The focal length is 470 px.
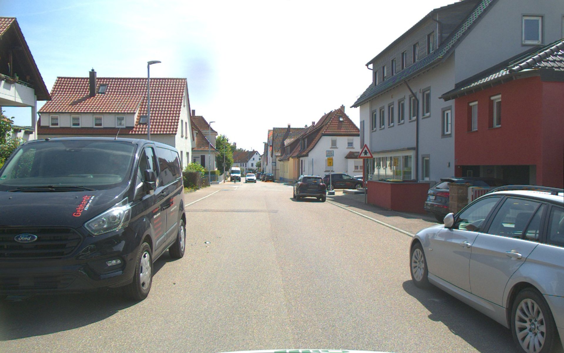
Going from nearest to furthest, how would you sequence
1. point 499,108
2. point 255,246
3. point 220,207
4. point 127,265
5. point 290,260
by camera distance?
point 127,265 < point 290,260 < point 255,246 < point 499,108 < point 220,207

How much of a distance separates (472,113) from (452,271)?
1589cm

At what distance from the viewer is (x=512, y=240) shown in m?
4.47

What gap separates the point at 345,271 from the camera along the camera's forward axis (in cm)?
773

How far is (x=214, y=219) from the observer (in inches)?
635

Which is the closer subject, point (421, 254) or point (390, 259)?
point (421, 254)

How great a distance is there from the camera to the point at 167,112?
40.8 m

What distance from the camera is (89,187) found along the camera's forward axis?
5.45 m

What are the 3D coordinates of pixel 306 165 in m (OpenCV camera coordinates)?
(2.51, -1.02, 60.79)

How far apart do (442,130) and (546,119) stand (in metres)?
7.57

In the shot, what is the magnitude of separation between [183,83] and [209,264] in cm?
3754

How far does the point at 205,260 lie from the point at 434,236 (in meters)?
4.22

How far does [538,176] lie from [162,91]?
3427 cm

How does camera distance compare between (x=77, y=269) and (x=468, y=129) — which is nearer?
(x=77, y=269)

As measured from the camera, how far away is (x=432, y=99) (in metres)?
23.6

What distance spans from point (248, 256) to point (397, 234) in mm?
5811

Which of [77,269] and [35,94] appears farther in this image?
[35,94]

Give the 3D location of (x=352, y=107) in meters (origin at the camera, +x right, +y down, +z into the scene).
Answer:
(5.14, -4.94, 37.05)

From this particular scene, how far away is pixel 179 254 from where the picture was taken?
8.44 meters

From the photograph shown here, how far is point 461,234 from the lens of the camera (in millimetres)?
5508

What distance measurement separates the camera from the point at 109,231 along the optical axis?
17.3 feet

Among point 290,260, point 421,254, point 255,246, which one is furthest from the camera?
point 255,246

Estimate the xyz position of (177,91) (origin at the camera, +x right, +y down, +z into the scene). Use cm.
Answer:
(-983, -702, 4262)
